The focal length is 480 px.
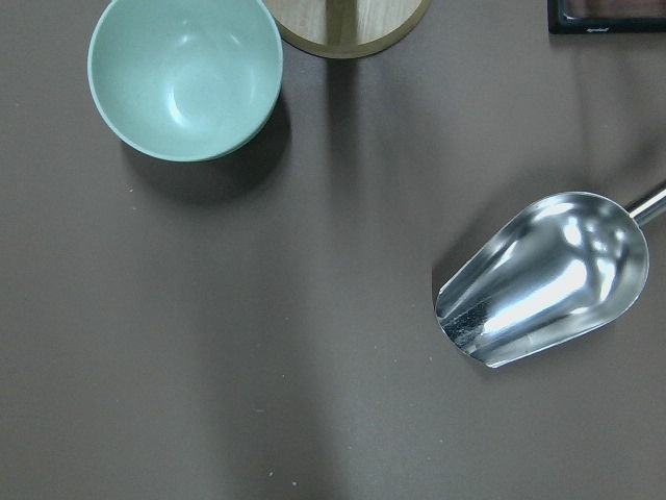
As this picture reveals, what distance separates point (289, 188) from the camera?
14.85 inches

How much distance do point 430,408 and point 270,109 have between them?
0.250m

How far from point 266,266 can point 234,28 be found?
0.182 m

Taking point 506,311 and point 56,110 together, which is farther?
point 56,110

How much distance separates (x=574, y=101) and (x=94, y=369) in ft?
1.408

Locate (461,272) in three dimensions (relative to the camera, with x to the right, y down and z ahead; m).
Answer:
(0.093, 0.017, 0.350)

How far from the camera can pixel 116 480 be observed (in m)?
0.375

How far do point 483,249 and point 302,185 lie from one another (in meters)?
0.144

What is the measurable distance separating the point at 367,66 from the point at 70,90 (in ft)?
0.782

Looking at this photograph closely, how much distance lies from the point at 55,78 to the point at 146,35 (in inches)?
3.61

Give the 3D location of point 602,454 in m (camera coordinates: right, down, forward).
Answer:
(0.204, 0.157, 0.365)

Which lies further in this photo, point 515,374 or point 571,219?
point 515,374

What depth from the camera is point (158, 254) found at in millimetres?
379

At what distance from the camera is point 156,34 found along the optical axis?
0.361 m

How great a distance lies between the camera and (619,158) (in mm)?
370

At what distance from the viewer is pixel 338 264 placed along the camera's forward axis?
0.374 meters

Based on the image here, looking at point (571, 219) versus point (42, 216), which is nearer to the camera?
point (571, 219)

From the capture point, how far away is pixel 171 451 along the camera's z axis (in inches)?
14.74

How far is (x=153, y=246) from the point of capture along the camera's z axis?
379 millimetres

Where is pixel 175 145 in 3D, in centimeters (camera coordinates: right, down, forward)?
(-11.9, -7.7, 35.9)

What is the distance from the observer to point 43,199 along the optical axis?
0.383m
